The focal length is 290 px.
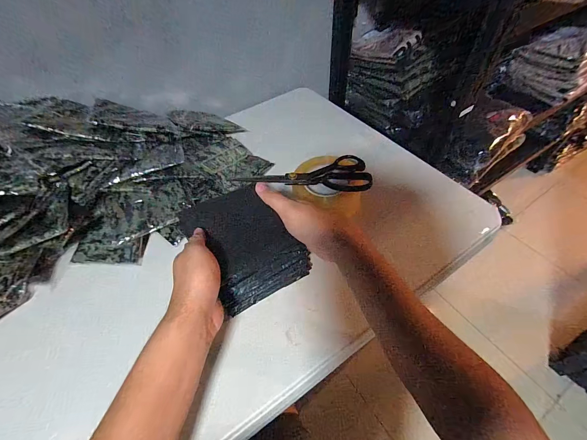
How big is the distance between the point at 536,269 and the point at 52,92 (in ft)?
5.232

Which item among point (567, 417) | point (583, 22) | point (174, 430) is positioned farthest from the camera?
point (567, 417)

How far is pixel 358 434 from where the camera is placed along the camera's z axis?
90.4cm

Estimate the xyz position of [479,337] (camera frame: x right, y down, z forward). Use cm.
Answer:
(69.9, 44.4, 107.7)

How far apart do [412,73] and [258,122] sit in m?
0.415

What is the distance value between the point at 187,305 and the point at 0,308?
355 mm

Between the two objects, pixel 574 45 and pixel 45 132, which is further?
pixel 574 45

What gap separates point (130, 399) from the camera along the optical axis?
238 mm

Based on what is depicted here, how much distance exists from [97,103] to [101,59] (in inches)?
3.01

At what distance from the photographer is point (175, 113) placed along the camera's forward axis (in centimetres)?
61.2

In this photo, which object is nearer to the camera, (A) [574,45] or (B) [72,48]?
(B) [72,48]

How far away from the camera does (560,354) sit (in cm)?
100.0

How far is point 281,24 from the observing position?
27.85 inches

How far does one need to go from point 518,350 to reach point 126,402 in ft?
4.385

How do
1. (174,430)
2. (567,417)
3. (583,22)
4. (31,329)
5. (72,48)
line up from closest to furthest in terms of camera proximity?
(174,430), (31,329), (72,48), (583,22), (567,417)

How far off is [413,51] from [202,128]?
55.2cm

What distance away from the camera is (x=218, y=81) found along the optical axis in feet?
2.205

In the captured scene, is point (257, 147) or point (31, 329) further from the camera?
point (257, 147)

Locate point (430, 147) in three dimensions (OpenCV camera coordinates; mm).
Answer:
(344, -183, 719)

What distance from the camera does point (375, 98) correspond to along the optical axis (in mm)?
817

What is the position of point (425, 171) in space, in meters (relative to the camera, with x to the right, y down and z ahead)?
(0.257, -0.096, 0.558)

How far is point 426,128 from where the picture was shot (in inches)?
28.48

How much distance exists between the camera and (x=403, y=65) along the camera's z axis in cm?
71.8
